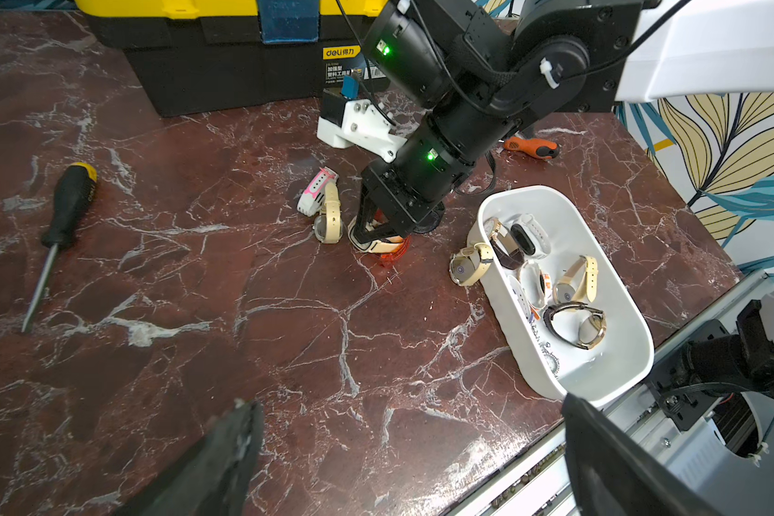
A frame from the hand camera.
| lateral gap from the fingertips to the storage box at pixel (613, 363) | right 0.253 m |
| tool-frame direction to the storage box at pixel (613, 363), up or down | down |
